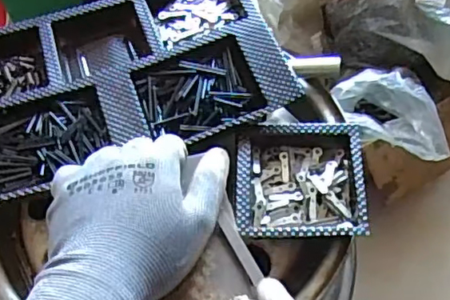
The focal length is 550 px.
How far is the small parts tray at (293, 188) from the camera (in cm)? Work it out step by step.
Opposite edges: (234, 180), (365, 180)
Real size: about 12.1 cm
Apparent size = 365 - 234 = 131 px
Depth = focal length * real size / apparent size = 550 * 12.1 / 131 = 50.8 cm
